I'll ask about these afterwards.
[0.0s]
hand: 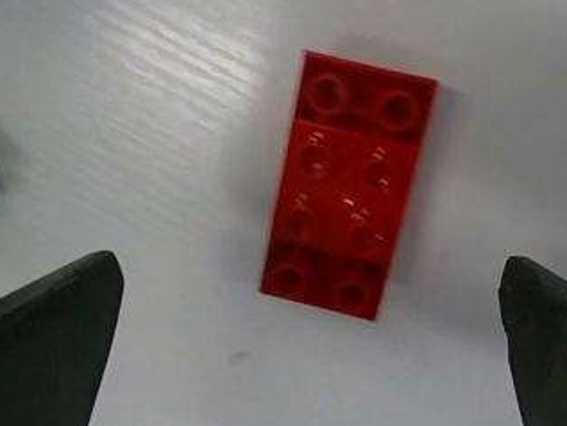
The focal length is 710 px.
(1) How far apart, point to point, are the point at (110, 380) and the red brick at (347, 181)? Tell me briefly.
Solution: 4.2 inches or so.
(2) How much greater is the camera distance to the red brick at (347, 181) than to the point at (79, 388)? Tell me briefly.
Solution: Around 1.4 inches, I think.
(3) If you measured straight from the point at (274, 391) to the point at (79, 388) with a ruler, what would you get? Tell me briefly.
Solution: 3.5 inches or so.
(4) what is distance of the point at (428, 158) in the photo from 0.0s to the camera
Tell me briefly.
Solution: Estimated at 7.0 inches.
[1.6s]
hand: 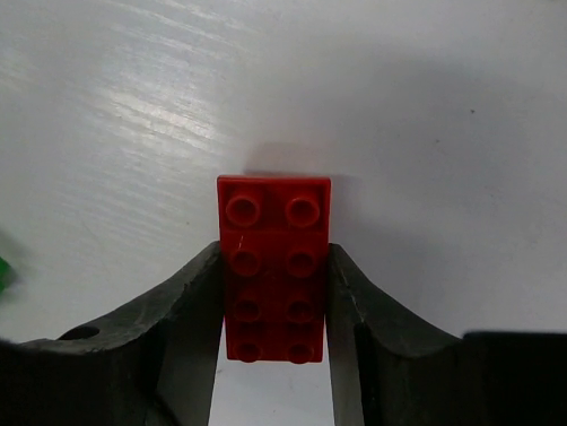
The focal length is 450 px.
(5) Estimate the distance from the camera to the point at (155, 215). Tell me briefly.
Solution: The depth is 6.1 inches.
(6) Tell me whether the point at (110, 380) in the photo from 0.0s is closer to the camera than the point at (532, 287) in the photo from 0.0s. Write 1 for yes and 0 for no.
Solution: 0
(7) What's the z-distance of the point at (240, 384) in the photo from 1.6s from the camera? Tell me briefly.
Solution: Its depth is about 7.2 inches.
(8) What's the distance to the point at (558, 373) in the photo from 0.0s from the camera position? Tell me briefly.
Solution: Somewhere near 4.3 inches.
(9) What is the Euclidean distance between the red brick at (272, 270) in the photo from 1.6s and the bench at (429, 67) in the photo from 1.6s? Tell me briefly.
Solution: approx 3.0 inches
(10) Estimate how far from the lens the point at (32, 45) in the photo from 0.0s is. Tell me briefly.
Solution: Around 7.4 inches.
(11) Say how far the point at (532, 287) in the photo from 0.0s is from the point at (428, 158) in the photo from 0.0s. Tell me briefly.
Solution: roughly 2.4 inches
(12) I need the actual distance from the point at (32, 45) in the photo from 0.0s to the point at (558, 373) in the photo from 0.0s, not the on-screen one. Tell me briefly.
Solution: Around 6.0 inches, point to point.
